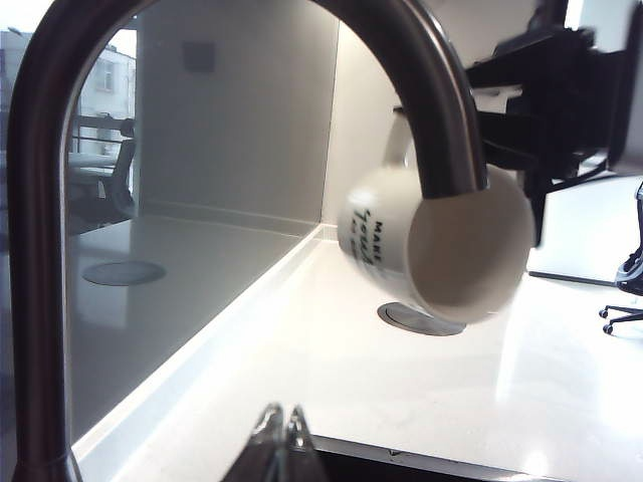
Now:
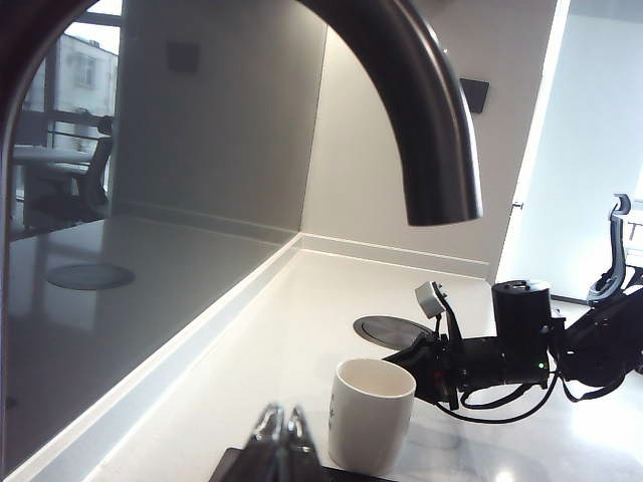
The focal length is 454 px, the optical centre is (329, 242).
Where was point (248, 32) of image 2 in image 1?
[260, 28]
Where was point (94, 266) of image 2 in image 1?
[125, 264]
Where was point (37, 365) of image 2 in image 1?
[77, 359]
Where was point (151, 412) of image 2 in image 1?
[185, 402]
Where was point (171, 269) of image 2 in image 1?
[197, 265]
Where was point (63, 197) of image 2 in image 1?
[91, 199]
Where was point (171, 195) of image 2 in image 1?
[193, 192]
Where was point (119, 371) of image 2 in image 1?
[153, 363]
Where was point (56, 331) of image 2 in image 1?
[93, 327]
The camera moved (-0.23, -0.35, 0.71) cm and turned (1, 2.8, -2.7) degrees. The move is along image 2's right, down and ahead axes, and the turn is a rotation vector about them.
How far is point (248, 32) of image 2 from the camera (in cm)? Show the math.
In image 1: (260, 28)
Lens distortion: small
Corrected for the turn = (260, 28) rotated by (-1, -2.8, 2.7) degrees = (248, 32)
Disparity in x = 248 - 248 = 0 px, too small to triangulate
Estimated depth ≈ 69.0 cm
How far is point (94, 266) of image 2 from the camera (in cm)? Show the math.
In image 1: (125, 264)
Lens distortion: small
Corrected for the turn = (125, 264) rotated by (-1, -2.8, 2.7) degrees = (97, 262)
Disparity in y = 262 - 266 = -4 px, too small to triangulate
Estimated depth ≈ 41.2 cm
